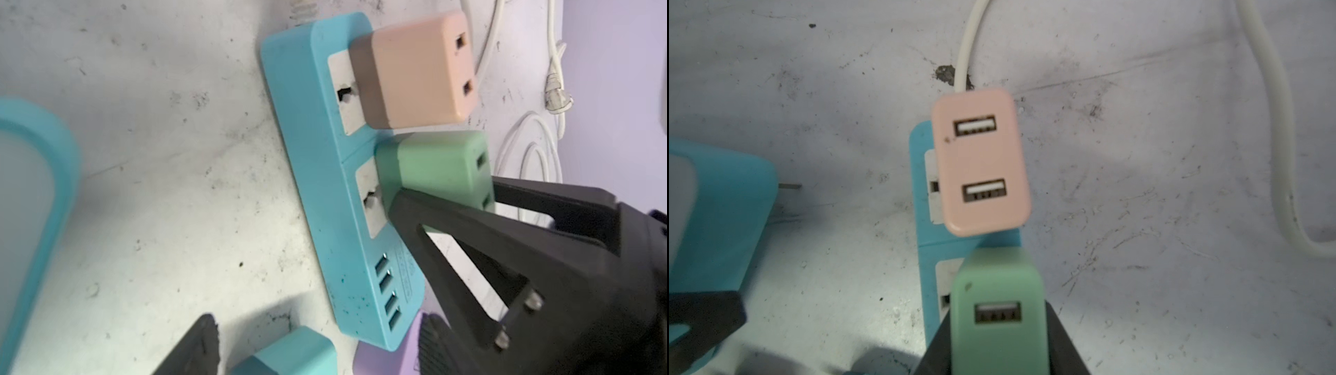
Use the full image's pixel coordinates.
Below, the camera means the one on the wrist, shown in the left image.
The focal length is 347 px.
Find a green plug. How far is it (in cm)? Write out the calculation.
Pixel: (434, 166)
Opposite edges: (378, 173), (490, 170)
Size in the image = sqrt((490 - 378)^2 + (173 - 170)^2) = 112 px
Real size: about 4.9 cm
Depth = focal length * real size / size in the image = 347 * 4.9 / 112 = 15.2 cm
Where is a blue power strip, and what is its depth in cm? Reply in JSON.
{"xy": [310, 166], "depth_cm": 16.1}
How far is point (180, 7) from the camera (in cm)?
13.6
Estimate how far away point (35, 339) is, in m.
0.106
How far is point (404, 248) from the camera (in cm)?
18.5
